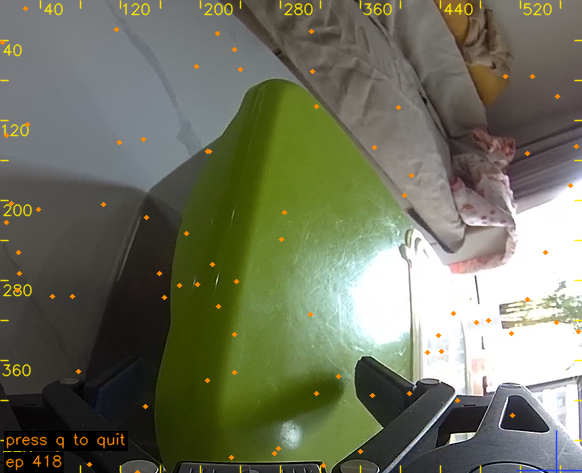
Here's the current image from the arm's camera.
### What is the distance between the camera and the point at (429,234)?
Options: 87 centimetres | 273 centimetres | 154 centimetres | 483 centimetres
154 centimetres

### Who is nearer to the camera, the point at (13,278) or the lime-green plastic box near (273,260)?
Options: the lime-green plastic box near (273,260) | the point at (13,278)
the lime-green plastic box near (273,260)

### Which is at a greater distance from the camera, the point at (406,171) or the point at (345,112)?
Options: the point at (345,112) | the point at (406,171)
the point at (406,171)

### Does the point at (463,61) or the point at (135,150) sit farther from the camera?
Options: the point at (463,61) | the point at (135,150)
the point at (463,61)

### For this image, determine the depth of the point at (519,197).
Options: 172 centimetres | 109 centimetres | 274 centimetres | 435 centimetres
172 centimetres

